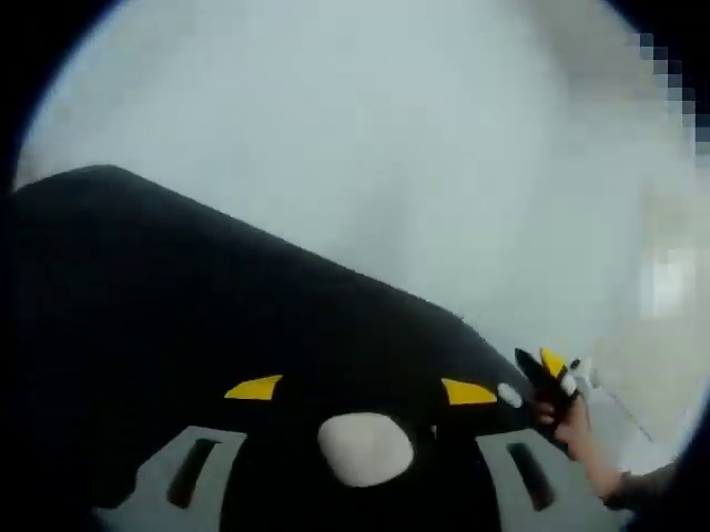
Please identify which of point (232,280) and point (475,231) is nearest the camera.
point (232,280)
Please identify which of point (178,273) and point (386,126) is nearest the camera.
point (178,273)
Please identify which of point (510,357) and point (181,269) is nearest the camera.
point (181,269)
